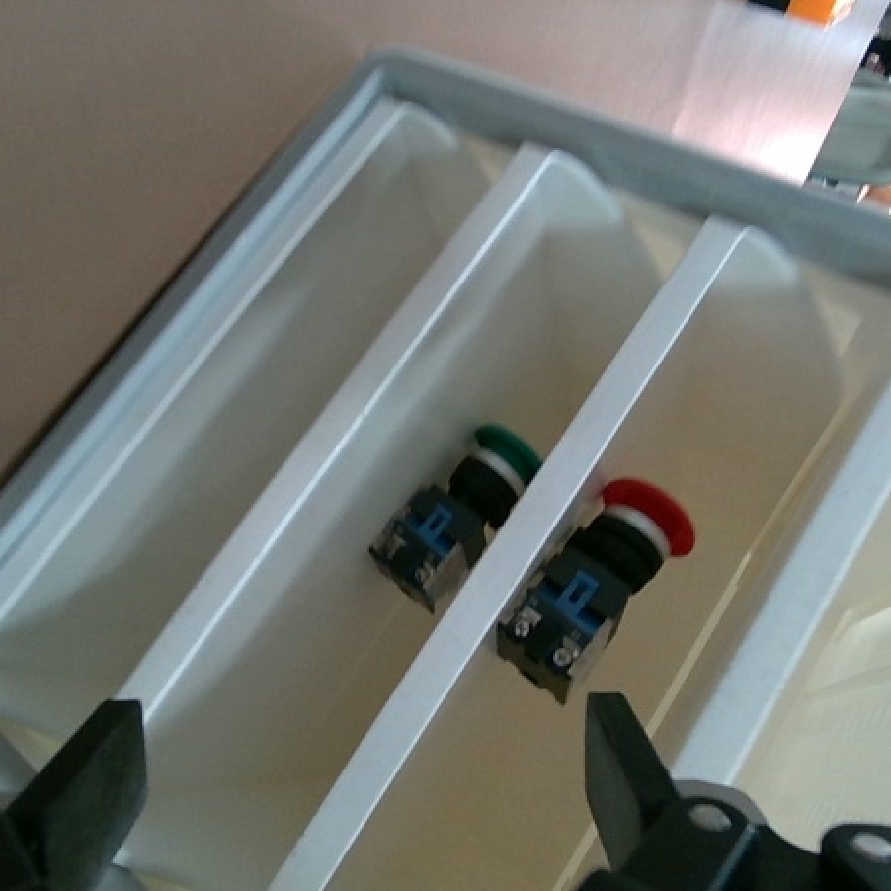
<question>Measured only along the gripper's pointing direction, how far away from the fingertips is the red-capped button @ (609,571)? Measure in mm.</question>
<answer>About 102 mm, forward only.</answer>
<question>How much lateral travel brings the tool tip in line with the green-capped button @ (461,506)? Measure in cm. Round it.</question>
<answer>3 cm to the right.</answer>
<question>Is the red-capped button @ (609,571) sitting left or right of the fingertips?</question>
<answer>I'm going with right.</answer>
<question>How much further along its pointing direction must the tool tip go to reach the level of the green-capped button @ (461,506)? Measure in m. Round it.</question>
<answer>Looks like 0.16 m.</answer>
